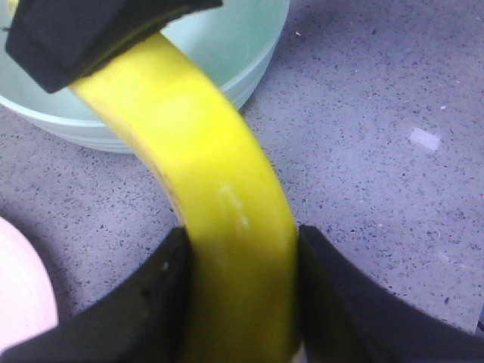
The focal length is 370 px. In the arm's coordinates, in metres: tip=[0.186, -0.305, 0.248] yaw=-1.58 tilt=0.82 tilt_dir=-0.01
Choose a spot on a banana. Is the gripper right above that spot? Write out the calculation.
Banana: at (205, 167)
Going straight down, the gripper lands at: (241, 272)
Error right in the image ≈ -0.011 m
Error up in the image ≈ 0.021 m
Image right, in the arm's axes = (cos(yaw), sin(yaw)) = (cos(-1.58), sin(-1.58)) = (-0.009, -1.000)
Image up, in the arm's axes = (-sin(yaw), cos(yaw)) = (1.000, -0.009)
Move = error right × image right + error up × image up = -0.011 × (-0.009, -1.000) + 0.021 × (1.000, -0.009) = (0.021, 0.011) m
New position = tip + move = (0.186, -0.305) + (0.021, 0.011) = (0.207, -0.294) m
Length of the move = √(0.021² + 0.011²) = 0.024 m
Lined up (within 0.02 m)? 0.024 ≥ 0.02, so no
